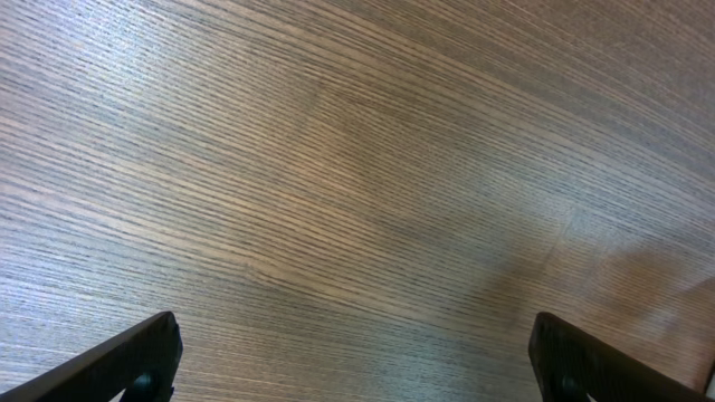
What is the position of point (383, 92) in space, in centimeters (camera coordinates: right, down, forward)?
(1.2, -5.2, 17.1)

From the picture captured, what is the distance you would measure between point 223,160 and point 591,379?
0.15 m

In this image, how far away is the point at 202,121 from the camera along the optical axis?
0.518 ft

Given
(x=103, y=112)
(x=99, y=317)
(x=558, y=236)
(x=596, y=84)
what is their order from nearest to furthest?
(x=103, y=112) → (x=99, y=317) → (x=596, y=84) → (x=558, y=236)

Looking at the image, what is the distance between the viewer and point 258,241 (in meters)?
0.18

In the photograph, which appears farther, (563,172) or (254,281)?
(563,172)

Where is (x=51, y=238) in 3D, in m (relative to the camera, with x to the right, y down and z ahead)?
(-0.134, 0.016, 0.157)

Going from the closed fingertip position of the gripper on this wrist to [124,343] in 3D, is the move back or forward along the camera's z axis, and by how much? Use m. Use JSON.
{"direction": "back", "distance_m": 0.021}

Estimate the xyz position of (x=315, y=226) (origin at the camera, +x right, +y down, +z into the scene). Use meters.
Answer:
(-0.021, 0.012, 0.181)

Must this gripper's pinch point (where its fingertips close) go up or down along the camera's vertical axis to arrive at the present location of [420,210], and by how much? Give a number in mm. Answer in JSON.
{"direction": "up", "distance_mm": 29}

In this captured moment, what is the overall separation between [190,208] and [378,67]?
10.8 centimetres

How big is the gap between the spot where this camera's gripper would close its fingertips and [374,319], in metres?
0.11

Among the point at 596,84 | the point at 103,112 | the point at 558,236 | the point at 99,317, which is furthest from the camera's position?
the point at 558,236

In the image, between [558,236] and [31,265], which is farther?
[558,236]

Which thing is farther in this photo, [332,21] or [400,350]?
[400,350]

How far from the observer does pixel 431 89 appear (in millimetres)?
176

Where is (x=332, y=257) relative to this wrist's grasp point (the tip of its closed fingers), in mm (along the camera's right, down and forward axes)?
(-12, -5, 92)

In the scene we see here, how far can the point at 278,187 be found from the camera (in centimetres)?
17.2

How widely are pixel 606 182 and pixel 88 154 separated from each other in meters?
0.27

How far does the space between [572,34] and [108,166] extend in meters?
0.23

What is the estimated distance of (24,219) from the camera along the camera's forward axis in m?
0.15

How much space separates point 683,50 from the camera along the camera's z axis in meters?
0.20

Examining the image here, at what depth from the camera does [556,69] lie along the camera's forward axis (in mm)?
187

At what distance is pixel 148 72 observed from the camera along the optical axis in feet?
0.49

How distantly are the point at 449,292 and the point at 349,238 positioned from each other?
7.0 cm

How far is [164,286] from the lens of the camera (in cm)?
17.3
